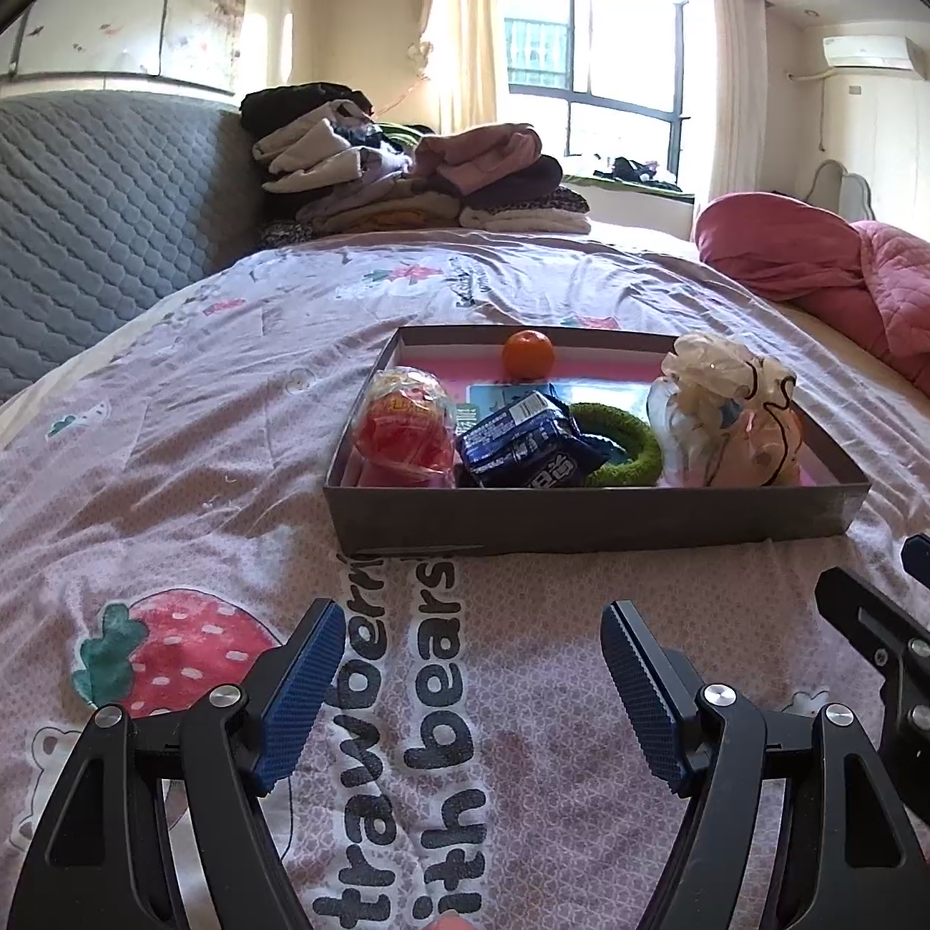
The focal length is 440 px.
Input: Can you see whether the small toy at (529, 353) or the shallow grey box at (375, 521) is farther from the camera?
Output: The more distant is the small toy.
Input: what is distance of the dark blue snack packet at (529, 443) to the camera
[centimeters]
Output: Roughly 19.2cm from the viewpoint.
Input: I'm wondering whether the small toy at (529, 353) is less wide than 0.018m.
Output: nope
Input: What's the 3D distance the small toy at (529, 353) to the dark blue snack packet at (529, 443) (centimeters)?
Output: Roughly 15.6cm.
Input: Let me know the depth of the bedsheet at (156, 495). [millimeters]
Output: The depth is 218mm.
